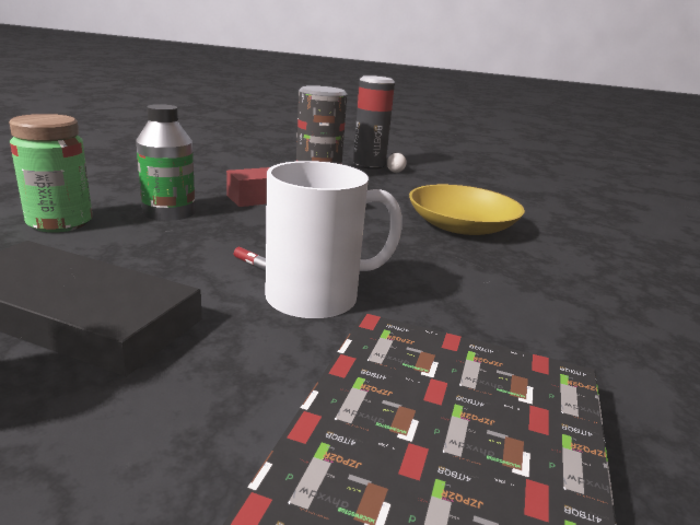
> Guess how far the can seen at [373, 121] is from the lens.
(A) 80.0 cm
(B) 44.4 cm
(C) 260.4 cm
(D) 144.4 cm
(A) 80.0 cm
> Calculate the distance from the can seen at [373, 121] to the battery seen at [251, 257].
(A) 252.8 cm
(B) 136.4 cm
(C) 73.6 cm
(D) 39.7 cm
(D) 39.7 cm
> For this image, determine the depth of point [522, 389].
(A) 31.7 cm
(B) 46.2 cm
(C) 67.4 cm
(A) 31.7 cm
